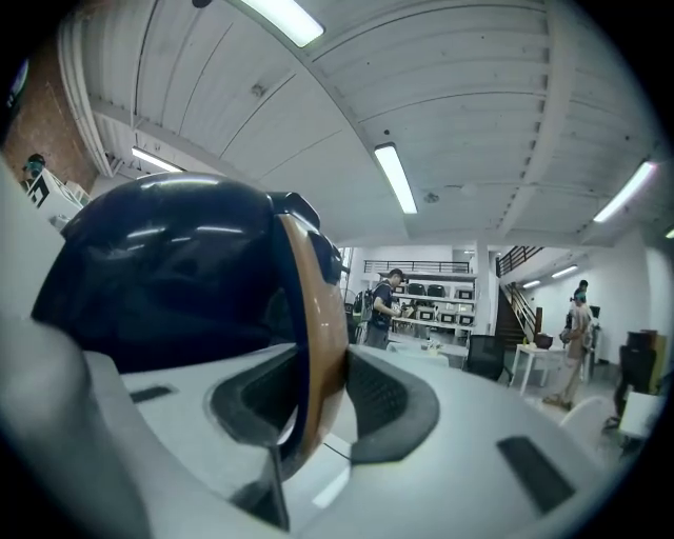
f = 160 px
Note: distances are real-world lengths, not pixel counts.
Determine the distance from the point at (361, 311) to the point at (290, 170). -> Approximately 2208 millimeters.
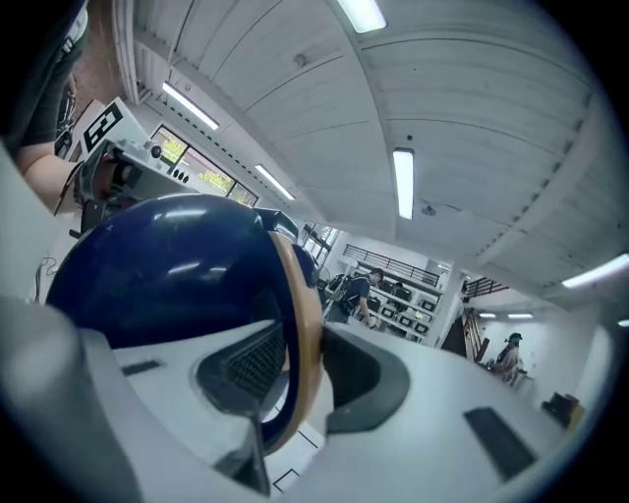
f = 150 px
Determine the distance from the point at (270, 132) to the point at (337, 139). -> Approximately 1145 millimeters.
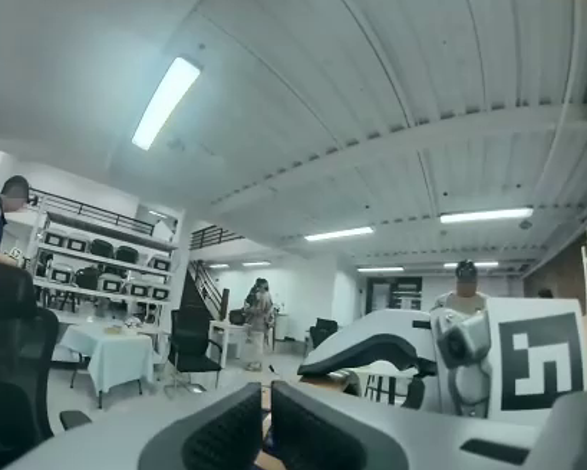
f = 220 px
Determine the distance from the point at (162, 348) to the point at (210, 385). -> Approximately 1064 millimeters.
